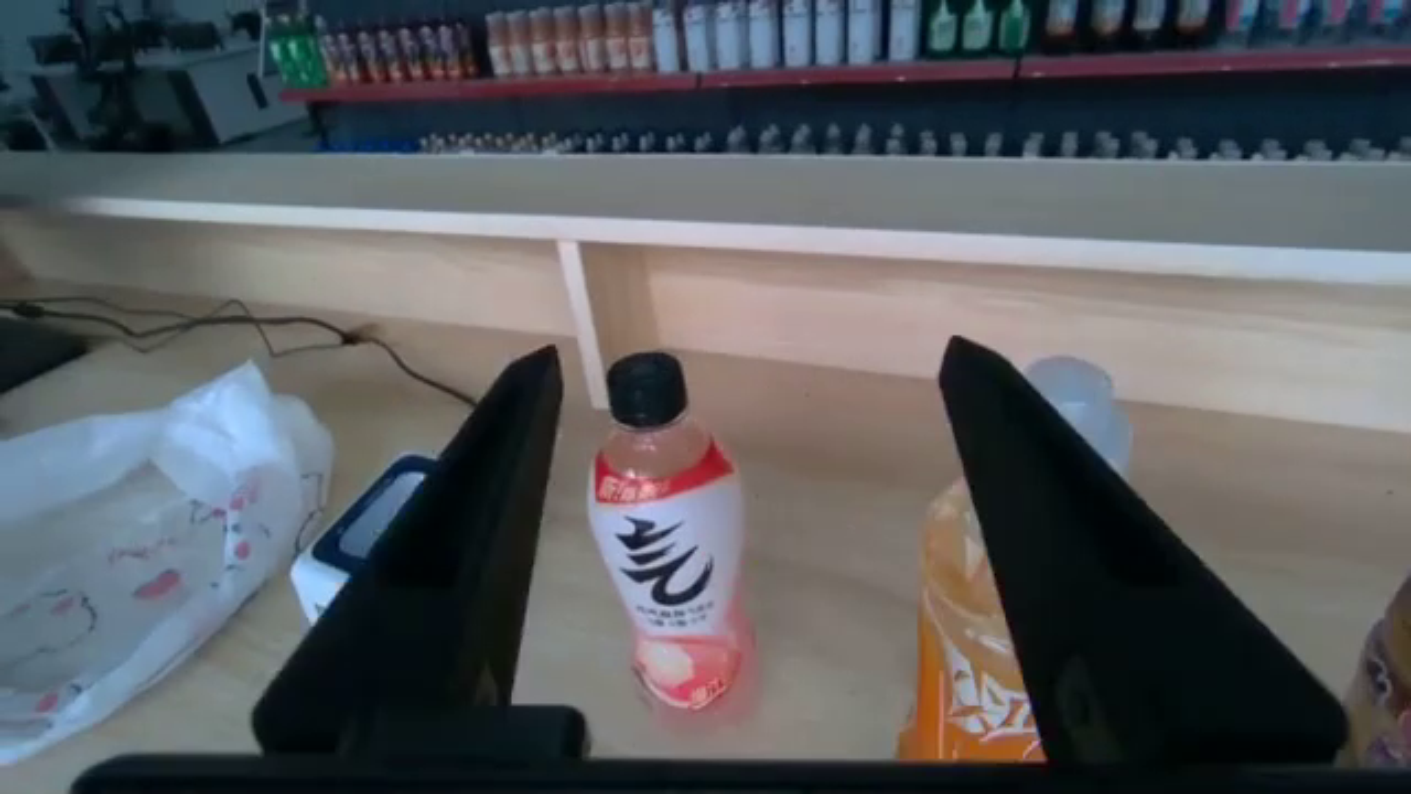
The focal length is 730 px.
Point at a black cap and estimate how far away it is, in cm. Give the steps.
Position in the image: (647, 391)
Endpoints: (608, 394), (685, 385)
Size in pixels = √((685 − 608)² + (394 − 385)²) = 78 px
Real size ≈ 2.8 cm
Depth = focal length × real size ÷ size in pixels = 730 × 2.8 ÷ 78 = 26.2 cm
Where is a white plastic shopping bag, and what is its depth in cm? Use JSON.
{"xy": [122, 541], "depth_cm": 52.4}
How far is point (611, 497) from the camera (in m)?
0.267
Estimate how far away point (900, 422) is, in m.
0.520
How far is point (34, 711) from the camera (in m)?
0.407
